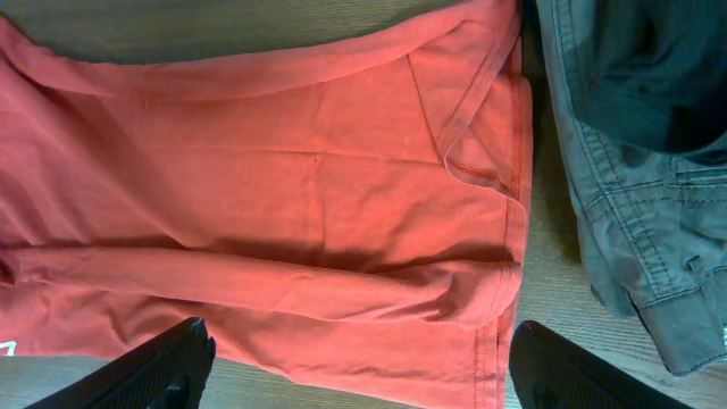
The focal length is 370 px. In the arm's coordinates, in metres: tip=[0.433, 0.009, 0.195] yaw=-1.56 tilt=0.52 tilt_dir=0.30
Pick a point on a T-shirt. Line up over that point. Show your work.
T-shirt: pixel (276, 193)
Where the gripper would land: (401, 264)
Offset right in the image ~ -0.106 m
Offset up in the image ~ 0.058 m
Image right, in the arm's axes = (cos(yaw), sin(yaw)) = (cos(-1.56), sin(-1.56)) = (0.011, -1.000)
Image up, in the arm's axes = (-sin(yaw), cos(yaw)) = (1.000, 0.011)
Move = offset right * image right + offset up * image up = -0.106 * (0.011, -1.000) + 0.058 * (1.000, 0.011) = (0.057, 0.107) m
Goal = tip + move = (0.433, 0.009) + (0.057, 0.107) = (0.490, 0.116) m
Length of the move = sqrt(0.057**2 + 0.107**2) = 0.121 m
Lined up already (within 0.02 m)? 0.121 >= 0.02, so no
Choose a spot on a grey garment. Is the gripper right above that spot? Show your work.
Grey garment: pixel (648, 194)
Where the gripper would land: (401, 264)
Offset right in the image ~ 0.139 m
Offset up in the image ~ 0.049 m
Image right, in the arm's axes = (cos(yaw), sin(yaw)) = (cos(-1.56), sin(-1.56)) = (0.011, -1.000)
Image up, in the arm's axes = (-sin(yaw), cos(yaw)) = (1.000, 0.011)
Move = offset right * image right + offset up * image up = 0.139 * (0.011, -1.000) + 0.049 * (1.000, 0.011) = (0.051, -0.138) m
Goal = tip + move = (0.433, 0.009) + (0.051, -0.138) = (0.484, -0.129) m
Length of the move = sqrt(0.051**2 + (-0.138)**2) = 0.147 m
Lined up (within 0.02 m)? 0.147 >= 0.02, so no
